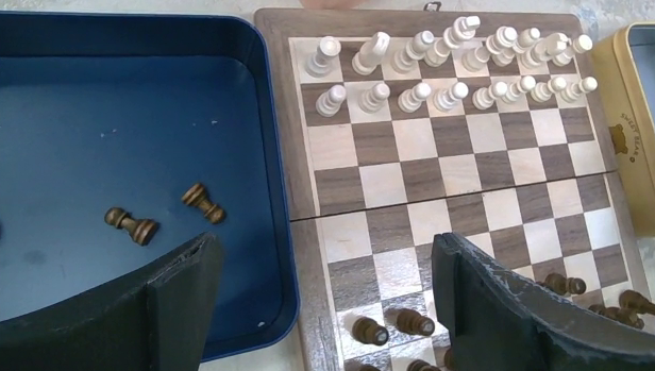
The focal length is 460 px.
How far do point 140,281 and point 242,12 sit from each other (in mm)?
266

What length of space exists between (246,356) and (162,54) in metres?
0.198

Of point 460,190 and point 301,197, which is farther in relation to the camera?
point 460,190

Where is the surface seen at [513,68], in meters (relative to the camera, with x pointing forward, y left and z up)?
(0.354, -0.149, 0.094)

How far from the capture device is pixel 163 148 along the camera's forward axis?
0.292 metres

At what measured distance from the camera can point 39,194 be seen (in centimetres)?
27.0

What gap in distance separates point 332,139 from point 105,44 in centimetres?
14.7

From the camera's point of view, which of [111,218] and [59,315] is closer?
[59,315]

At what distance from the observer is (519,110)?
1.143 ft

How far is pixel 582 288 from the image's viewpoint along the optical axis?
0.318m

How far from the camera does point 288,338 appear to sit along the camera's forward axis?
0.296 meters

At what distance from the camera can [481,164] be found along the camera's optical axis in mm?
330

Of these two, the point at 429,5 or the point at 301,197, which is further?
the point at 429,5

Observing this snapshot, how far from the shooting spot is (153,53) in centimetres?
29.4

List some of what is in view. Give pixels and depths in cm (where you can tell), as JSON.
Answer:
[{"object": "dark blue tray", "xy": [271, 172]}, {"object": "board", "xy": [431, 178], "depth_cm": 31.6}]

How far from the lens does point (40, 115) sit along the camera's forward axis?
0.276 meters

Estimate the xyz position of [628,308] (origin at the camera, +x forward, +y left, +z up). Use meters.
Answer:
(0.311, -0.213, -0.087)

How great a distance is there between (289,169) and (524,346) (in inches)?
8.77
